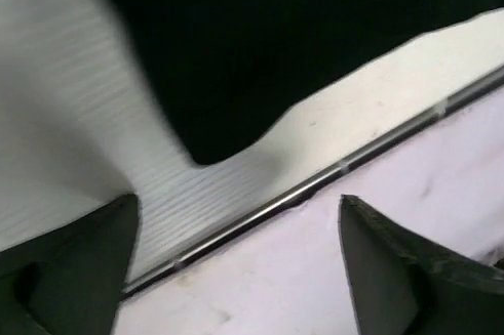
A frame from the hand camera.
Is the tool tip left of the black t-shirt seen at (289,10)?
yes
